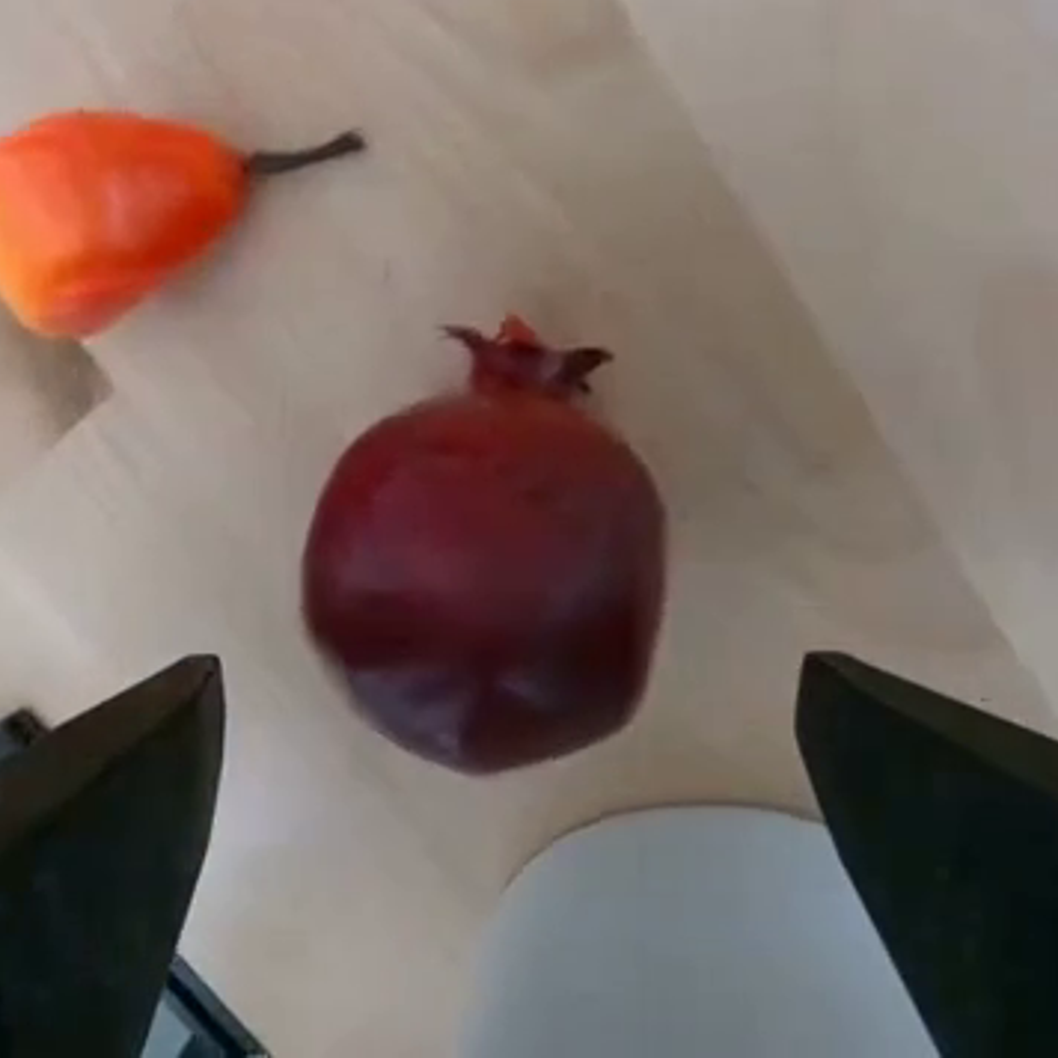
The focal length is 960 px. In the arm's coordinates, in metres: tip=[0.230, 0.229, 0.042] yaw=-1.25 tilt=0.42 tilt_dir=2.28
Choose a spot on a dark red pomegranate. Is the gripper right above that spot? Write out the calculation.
Dark red pomegranate: pixel (482, 583)
Going straight down, the gripper lands at: (507, 691)
Offset right in the picture ~ -0.002 m
Offset up in the picture ~ 0.016 m
Picture right, in the arm's axes = (cos(yaw), sin(yaw)) = (cos(-1.25), sin(-1.25)) = (0.315, -0.949)
Picture up, in the arm's axes = (-sin(yaw), cos(yaw)) = (0.949, 0.315)
Move = offset right * picture right + offset up * picture up = -0.002 * (0.315, -0.949) + 0.016 * (0.949, 0.315) = (0.015, 0.007) m
New position = tip + move = (0.230, 0.229) + (0.015, 0.007) = (0.245, 0.236) m
Length of the move = sqrt(0.015**2 + 0.007**2) = 0.017 m
Lined up (within 0.02 m)? 0.017 < 0.02, so yes
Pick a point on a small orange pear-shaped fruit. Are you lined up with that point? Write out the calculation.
Small orange pear-shaped fruit: pixel (93, 215)
Going straight down, the gripper lands at: (507, 691)
Offset right in the picture ~ -0.058 m
Offset up in the picture ~ 0.045 m
Picture right, in the arm's axes = (cos(yaw), sin(yaw)) = (cos(-1.25), sin(-1.25)) = (0.315, -0.949)
Picture up, in the arm's axes = (-sin(yaw), cos(yaw)) = (0.949, 0.315)
Move = offset right * picture right + offset up * picture up = -0.058 * (0.315, -0.949) + 0.045 * (0.949, 0.315) = (0.024, 0.069) m
New position = tip + move = (0.230, 0.229) + (0.024, 0.069) = (0.254, 0.298) m
Length of the move = sqrt(0.024**2 + 0.069**2) = 0.073 m
Lined up (within 0.02 m)? 0.073 >= 0.02, so no
